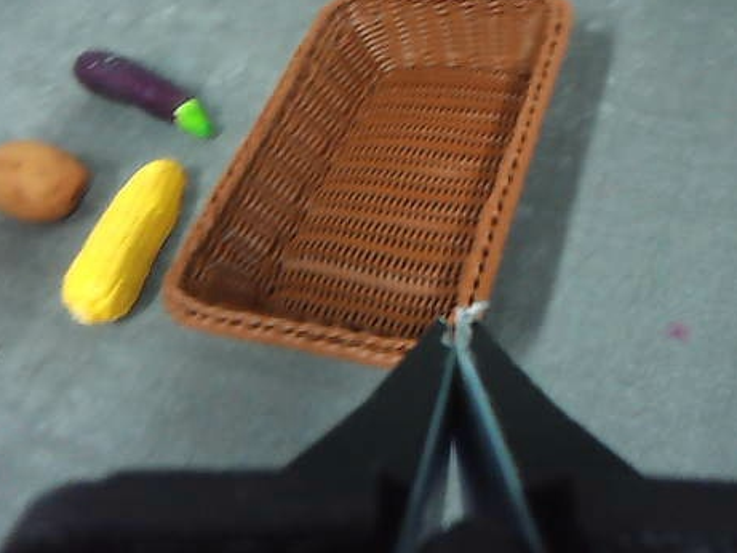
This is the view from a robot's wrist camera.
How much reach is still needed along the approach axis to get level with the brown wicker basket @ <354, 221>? About 32.9 cm.
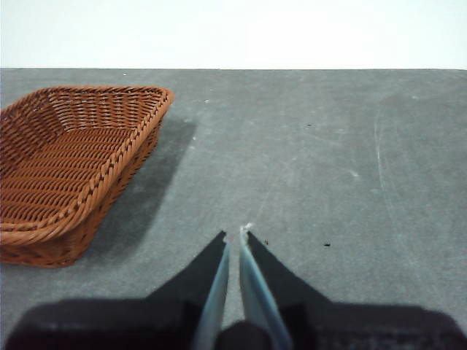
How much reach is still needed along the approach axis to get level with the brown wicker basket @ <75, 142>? About 30.5 cm.
